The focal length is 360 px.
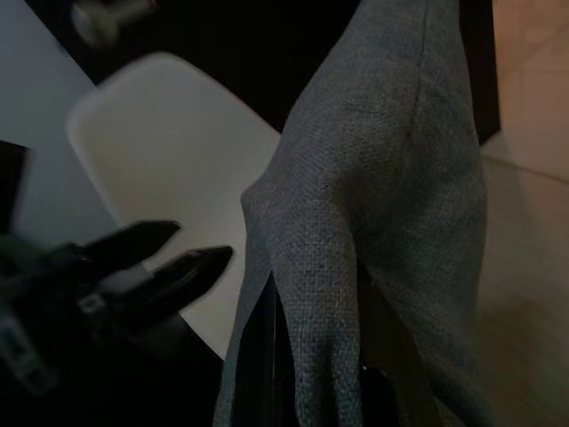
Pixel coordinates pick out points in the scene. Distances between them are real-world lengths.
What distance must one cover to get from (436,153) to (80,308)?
0.559ft

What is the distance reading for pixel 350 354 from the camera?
2.52 inches

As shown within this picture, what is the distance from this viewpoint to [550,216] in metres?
0.889

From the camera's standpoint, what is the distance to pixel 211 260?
20.0cm

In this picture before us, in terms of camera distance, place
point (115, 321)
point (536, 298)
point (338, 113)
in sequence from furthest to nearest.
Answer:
1. point (536, 298)
2. point (115, 321)
3. point (338, 113)

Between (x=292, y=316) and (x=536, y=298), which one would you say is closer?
(x=292, y=316)

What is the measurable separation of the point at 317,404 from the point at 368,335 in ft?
0.049

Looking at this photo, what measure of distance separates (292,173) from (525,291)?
0.965 metres

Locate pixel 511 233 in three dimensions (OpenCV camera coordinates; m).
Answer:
(0.576, 0.071, 0.900)

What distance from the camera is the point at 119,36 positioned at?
0.615 meters

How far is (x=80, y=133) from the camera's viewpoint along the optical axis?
0.596m

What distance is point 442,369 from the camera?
0.092 metres

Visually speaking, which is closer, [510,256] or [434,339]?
[434,339]

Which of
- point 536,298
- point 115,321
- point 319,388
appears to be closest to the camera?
point 319,388

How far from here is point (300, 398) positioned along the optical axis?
0.062m

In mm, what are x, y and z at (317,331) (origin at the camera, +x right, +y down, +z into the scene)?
(6, 23, 65)

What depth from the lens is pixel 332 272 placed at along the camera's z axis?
69mm

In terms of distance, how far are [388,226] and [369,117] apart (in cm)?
3.2

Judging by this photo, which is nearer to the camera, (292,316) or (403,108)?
(292,316)

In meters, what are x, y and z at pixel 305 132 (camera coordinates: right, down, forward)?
(0.006, -0.019, 0.096)

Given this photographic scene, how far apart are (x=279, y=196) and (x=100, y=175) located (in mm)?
601

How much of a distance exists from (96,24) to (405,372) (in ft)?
2.324

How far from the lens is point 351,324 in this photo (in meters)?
0.066
